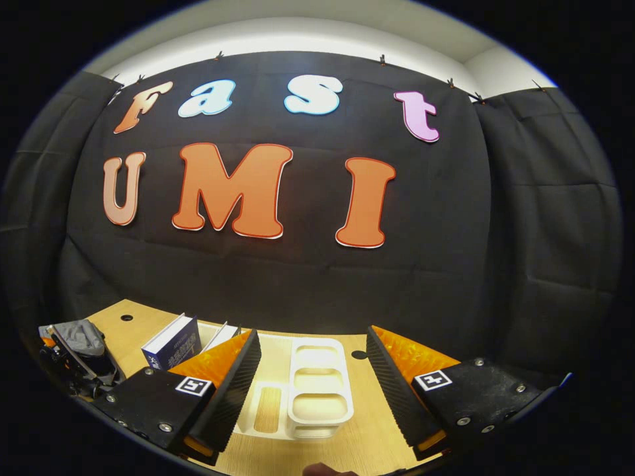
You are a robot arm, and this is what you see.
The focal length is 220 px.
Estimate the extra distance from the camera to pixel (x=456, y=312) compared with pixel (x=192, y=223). About 11.9 centimetres
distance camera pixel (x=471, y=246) About 65.0 centimetres
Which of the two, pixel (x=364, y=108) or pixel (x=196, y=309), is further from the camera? Pixel (x=196, y=309)
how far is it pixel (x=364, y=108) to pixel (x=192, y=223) About 68.3 centimetres
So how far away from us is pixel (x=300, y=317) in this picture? About 65.8 centimetres
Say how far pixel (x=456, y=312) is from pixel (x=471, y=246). About 30.9 centimetres
